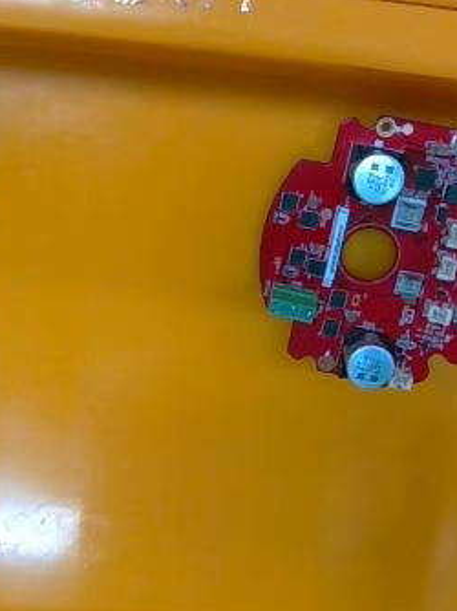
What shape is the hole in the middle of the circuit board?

The hole is round.

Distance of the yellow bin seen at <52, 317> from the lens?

0.254 m

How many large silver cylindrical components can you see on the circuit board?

There are two large silver cylindrical components.

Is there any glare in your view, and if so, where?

Yes, a bright reflection at the lower left.

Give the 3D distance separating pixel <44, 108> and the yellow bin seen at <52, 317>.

0.071 m

